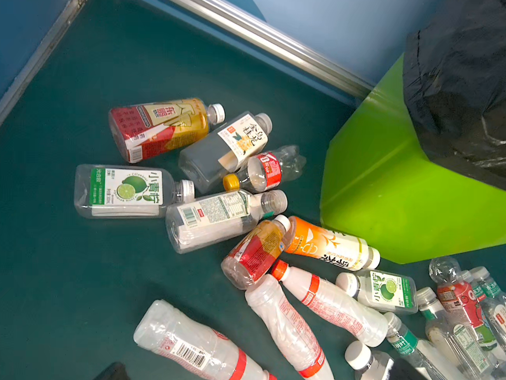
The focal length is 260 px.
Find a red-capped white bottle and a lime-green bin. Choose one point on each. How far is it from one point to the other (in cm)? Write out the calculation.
Red-capped white bottle: at (294, 339), depth ≈ 36.9 cm
Lime-green bin: at (424, 212), depth ≈ 40.3 cm
Difference in the image plane ≈ 26.4 cm
Depth difference = 40.3 − 36.9 = 3.4 cm
Total distance = √(difference in the image plane² + depth difference²) = √(26.4² + 3.4²) = 26.6 cm
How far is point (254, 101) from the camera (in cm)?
55.3
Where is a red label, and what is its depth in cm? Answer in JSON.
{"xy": [271, 164], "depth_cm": 43.9}
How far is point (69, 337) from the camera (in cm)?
32.5
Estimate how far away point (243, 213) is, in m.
0.397
